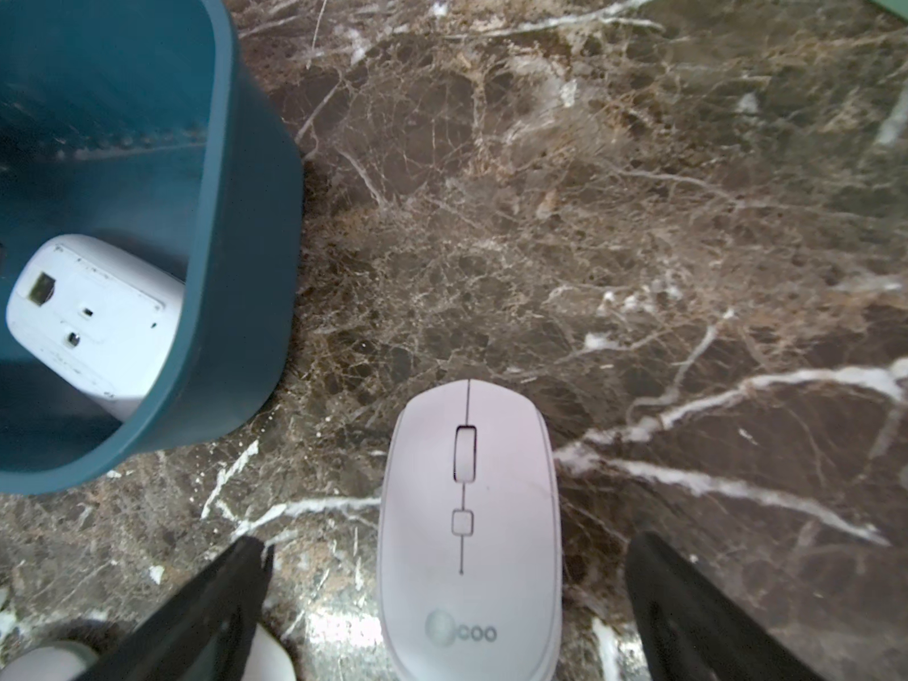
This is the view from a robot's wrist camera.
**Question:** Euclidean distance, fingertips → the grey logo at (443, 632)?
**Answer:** Distance is 31mm.

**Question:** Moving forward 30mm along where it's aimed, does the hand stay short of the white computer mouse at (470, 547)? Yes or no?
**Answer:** no

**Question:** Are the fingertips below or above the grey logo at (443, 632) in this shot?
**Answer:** In the shot, the fingertips are above the grey logo at (443, 632).

